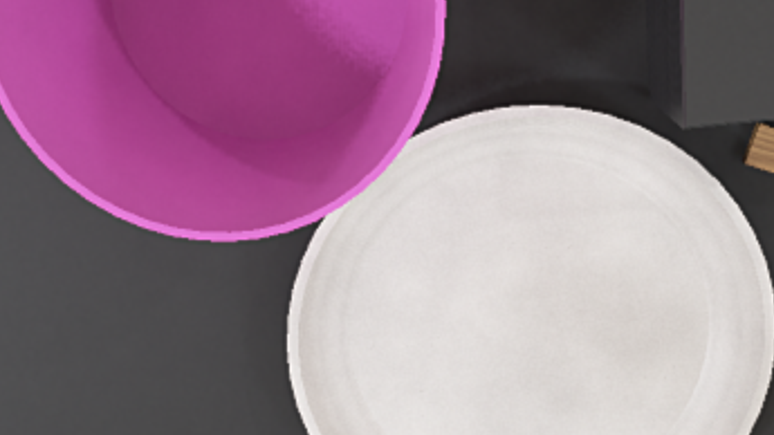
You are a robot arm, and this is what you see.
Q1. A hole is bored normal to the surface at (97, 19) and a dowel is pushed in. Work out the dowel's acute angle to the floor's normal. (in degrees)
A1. 83 deg

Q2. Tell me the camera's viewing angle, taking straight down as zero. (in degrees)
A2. 15 deg

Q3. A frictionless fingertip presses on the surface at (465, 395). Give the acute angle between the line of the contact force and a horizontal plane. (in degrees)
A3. 90 deg

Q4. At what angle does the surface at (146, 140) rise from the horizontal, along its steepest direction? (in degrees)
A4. 83 deg

